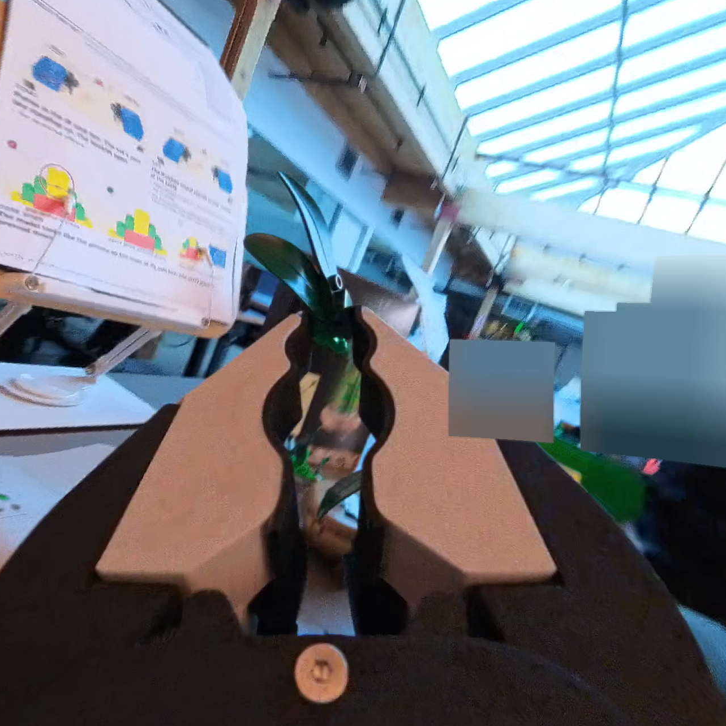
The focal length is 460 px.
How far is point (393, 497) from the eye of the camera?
75 millimetres

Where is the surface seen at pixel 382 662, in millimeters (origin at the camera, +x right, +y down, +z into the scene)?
(2, 34, 52)

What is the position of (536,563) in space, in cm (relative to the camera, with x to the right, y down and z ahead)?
(2.4, 2.9, 6.7)

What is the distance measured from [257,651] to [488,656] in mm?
26

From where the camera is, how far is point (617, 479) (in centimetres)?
91.2

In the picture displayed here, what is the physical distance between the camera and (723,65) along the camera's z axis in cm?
478.1

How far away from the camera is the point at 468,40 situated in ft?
15.870

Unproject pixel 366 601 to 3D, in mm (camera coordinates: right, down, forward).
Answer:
(0, 107, 206)

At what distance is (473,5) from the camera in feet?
14.023

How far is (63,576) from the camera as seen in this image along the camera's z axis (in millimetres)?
62

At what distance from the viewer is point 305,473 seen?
48.6cm

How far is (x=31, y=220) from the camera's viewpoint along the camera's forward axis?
36.3 centimetres

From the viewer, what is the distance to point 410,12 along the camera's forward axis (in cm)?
432.6
